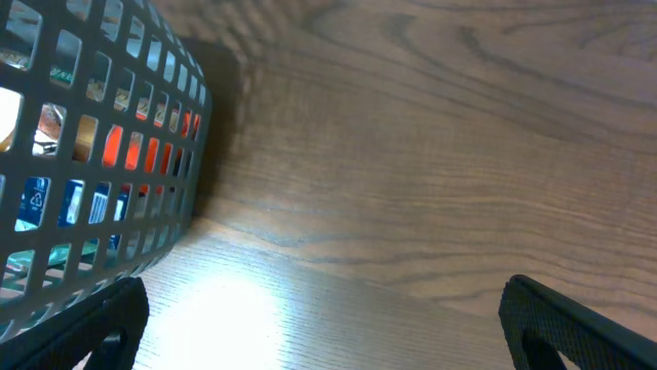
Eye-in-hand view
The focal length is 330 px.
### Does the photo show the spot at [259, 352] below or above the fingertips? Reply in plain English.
In the photo, the spot at [259, 352] is below the fingertips.

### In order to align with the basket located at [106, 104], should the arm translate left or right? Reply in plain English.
The basket is positioned to the gripper's left.

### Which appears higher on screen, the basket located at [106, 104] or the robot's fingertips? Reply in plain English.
The basket located at [106, 104] is higher in the 2D image.

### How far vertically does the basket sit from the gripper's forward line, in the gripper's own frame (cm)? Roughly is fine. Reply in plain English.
The up/down move of the end effector in its own frame that lines it up with the basket is 3cm up.

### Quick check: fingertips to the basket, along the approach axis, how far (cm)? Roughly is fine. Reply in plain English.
Depth-wise, along the approach, the basket lies in front of the fingers by 12cm.

